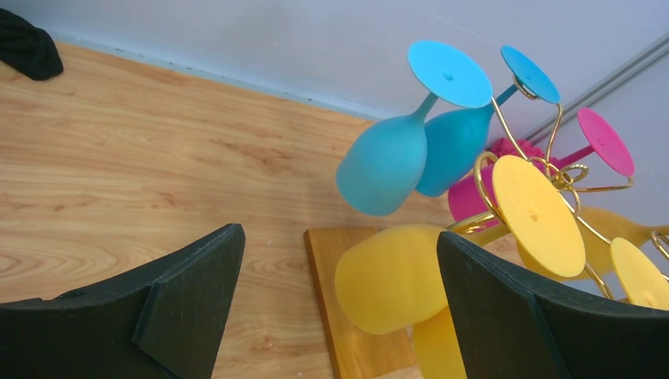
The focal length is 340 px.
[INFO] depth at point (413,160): 314 mm
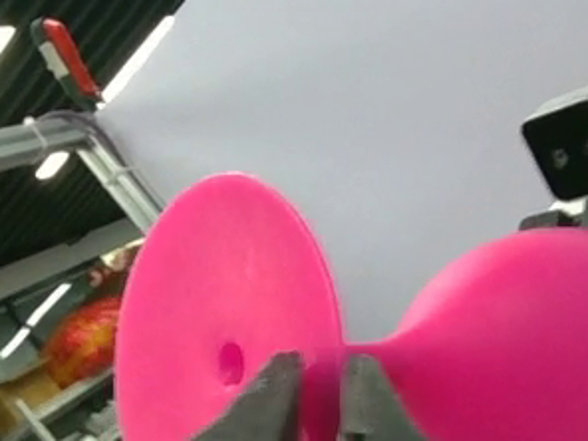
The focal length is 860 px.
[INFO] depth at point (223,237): 176 mm
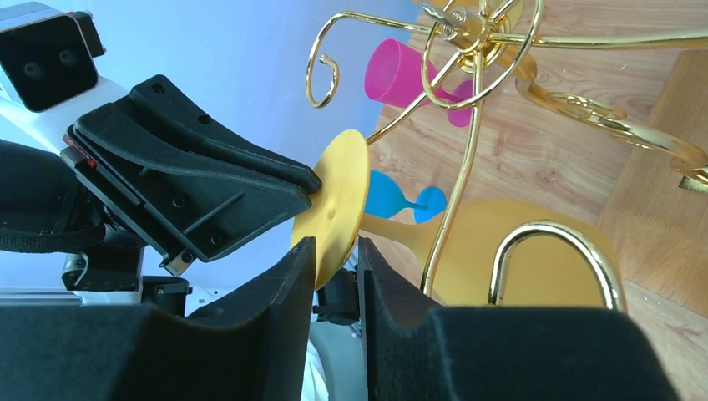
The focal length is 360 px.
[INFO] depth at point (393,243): 663 mm
